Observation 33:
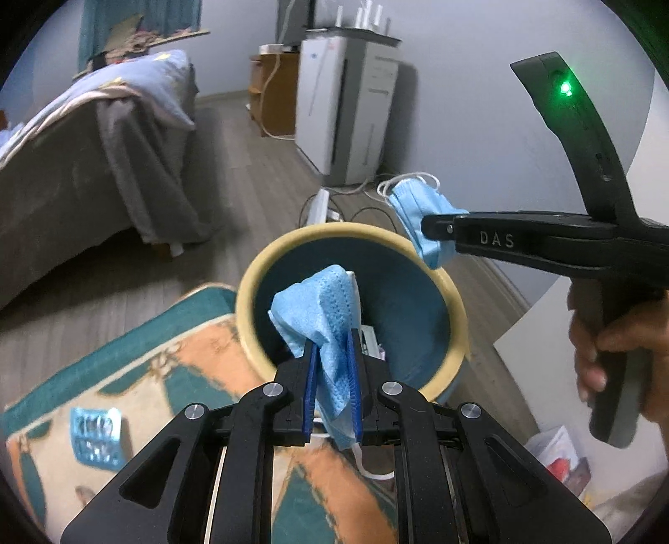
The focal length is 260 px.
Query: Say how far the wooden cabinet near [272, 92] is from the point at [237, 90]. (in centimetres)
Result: 176.5
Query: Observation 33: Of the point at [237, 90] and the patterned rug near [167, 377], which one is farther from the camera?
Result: point at [237, 90]
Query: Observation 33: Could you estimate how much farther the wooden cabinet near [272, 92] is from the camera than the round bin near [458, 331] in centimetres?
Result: 81.4
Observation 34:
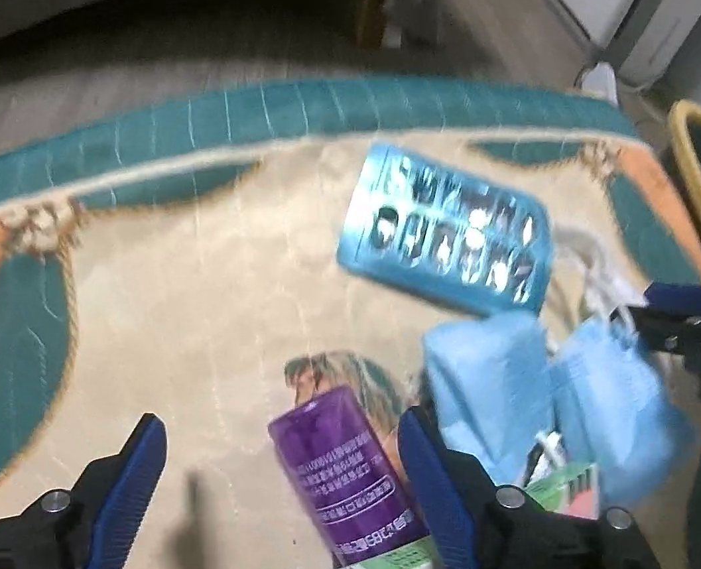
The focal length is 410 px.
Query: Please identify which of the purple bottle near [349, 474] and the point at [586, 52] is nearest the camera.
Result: purple bottle near [349, 474]
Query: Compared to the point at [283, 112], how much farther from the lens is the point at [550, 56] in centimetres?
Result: 53.3
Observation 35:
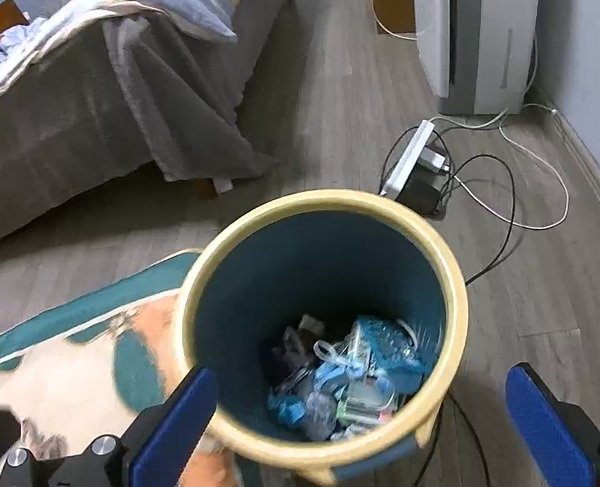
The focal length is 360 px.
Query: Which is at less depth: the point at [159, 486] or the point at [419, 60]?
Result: point at [159, 486]
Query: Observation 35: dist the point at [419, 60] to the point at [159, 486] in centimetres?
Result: 126.3
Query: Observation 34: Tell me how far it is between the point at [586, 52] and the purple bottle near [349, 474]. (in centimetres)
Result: 110.5
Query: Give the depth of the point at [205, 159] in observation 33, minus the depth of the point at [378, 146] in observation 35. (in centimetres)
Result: 24.0
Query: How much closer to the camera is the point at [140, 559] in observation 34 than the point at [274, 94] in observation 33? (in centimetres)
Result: 97.2
